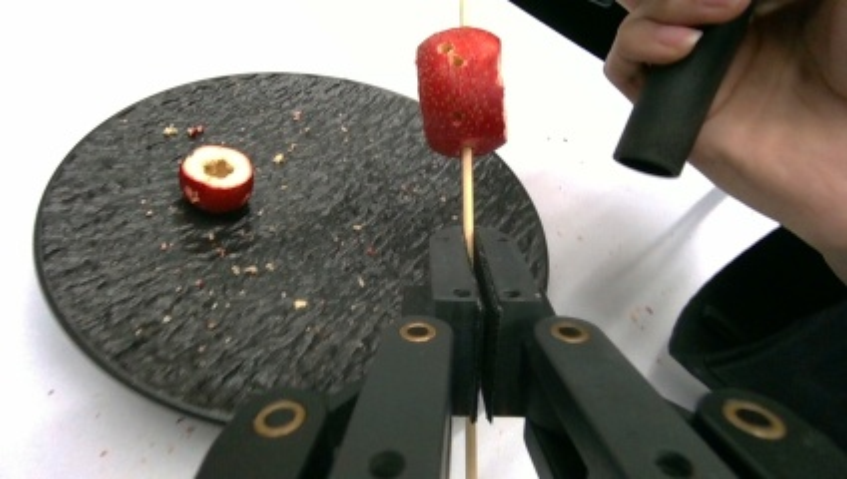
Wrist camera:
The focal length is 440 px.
Question: Give your best guess for how wide the red fruit chunk @ (x=460, y=80) is. Roughly is fine.
Answer: 2 cm

Question: Guess how far the black plate is from the lens. Roughly is fine.
Answer: 16 cm

